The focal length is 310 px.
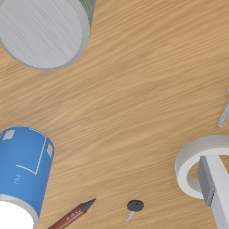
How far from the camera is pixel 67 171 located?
42.9 centimetres

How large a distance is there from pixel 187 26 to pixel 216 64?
5.6cm

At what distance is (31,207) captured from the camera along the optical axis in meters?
0.306

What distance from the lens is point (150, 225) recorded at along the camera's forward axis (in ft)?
1.669

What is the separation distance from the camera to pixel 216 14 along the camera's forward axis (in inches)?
11.57

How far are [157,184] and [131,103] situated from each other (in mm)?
151

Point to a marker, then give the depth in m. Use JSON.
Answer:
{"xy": [72, 215], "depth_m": 0.468}

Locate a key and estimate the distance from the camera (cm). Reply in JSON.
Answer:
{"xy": [134, 207], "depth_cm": 47.3}

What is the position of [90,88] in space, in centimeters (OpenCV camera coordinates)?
(-2.7, -2.9, 34.6)

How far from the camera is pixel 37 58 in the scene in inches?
6.94

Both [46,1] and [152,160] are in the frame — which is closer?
[46,1]

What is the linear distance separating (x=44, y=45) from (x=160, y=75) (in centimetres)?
18.6

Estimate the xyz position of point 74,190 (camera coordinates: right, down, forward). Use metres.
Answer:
(-0.059, 0.112, 0.453)

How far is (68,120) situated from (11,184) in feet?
0.339

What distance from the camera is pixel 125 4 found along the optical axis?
0.289 meters

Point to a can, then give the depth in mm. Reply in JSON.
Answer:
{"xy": [15, 180], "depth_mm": 311}

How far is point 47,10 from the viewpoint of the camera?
0.159m

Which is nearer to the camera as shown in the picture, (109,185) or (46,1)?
(46,1)

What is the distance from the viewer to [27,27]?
165mm
